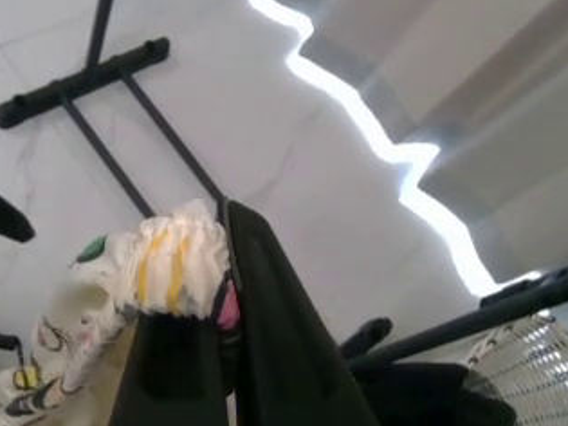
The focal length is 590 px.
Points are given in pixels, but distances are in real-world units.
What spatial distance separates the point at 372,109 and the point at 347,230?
0.974 ft

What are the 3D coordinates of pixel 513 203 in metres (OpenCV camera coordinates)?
(0.436, -0.018, 1.261)

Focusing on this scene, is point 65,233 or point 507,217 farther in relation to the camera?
point 507,217

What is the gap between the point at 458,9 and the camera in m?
1.15

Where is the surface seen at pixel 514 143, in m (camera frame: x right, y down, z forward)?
(0.412, -0.126, 1.188)

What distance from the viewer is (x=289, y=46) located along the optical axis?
1.40 m

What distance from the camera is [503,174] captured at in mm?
1240

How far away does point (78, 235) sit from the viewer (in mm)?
1006

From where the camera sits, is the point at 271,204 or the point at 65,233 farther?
the point at 271,204

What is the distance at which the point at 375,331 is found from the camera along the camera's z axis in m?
1.17

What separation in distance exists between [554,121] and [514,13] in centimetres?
19.7

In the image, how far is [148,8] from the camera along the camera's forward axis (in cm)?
129.3

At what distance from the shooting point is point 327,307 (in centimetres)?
117.3

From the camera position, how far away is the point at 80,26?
1186 millimetres

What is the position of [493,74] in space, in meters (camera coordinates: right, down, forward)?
(0.368, -0.249, 1.169)

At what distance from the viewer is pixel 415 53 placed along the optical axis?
4.113 feet

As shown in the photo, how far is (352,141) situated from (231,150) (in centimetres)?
29.3

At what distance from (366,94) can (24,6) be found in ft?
2.50

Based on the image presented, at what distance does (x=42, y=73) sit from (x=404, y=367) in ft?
2.89

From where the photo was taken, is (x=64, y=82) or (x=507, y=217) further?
(x=507, y=217)

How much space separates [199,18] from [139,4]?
0.453ft
